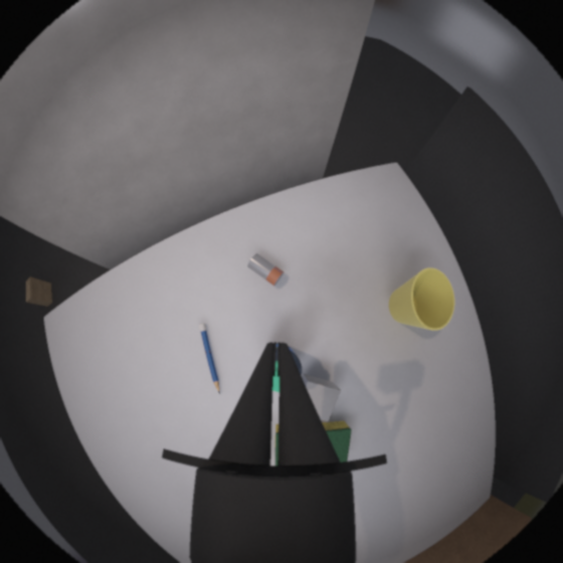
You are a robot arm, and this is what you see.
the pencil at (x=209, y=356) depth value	29.6 cm
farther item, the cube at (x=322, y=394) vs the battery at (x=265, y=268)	the battery
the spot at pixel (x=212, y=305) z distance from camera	32.2 cm
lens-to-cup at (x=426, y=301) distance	30.4 cm
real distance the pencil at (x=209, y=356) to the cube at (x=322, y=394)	17.1 cm
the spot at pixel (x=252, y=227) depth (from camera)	35.1 cm
